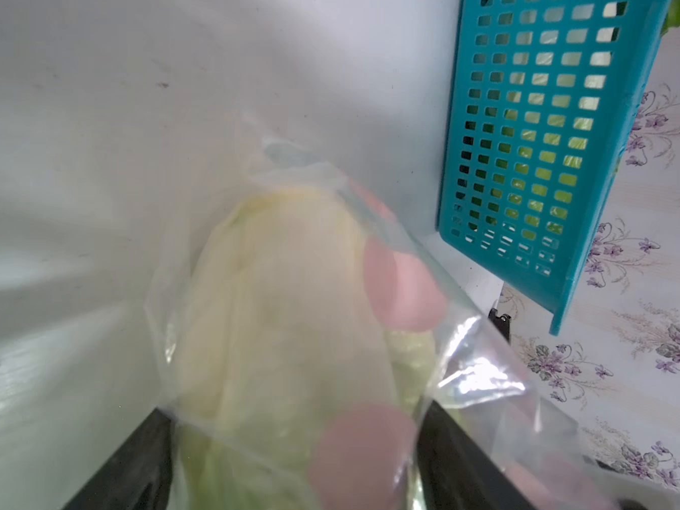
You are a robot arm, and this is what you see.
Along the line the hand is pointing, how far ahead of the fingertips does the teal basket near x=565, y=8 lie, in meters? 0.153 meters
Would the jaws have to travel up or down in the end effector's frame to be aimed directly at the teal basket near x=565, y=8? Up
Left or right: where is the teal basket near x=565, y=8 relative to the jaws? Right
